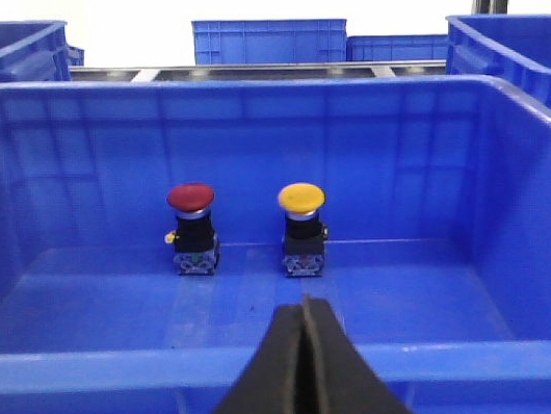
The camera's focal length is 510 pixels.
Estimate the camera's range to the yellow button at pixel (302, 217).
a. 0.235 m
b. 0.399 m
b
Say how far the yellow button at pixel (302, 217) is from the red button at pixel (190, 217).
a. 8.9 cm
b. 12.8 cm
a
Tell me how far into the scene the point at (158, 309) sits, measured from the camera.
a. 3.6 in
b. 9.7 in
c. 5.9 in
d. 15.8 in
d
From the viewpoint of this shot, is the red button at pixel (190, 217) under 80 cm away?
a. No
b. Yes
b
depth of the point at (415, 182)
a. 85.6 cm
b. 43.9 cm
b
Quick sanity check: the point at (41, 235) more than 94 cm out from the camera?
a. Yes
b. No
b
